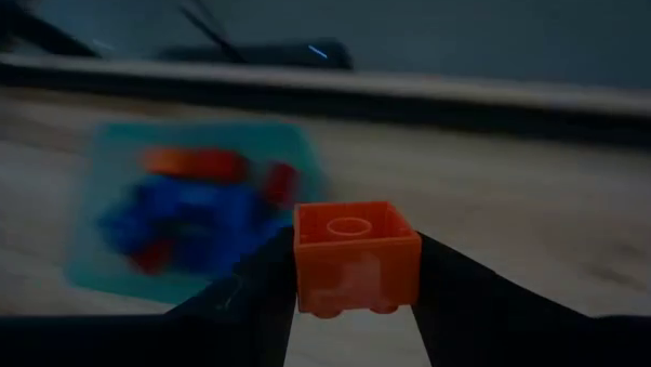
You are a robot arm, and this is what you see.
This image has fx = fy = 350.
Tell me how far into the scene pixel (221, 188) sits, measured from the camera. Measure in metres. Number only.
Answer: 0.275
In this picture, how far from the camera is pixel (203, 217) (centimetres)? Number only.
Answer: 27.3
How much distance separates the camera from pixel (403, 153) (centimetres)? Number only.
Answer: 27.0
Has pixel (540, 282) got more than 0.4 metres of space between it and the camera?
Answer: No.
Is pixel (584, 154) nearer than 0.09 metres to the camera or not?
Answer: No.
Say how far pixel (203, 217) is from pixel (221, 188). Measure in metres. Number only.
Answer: 0.026
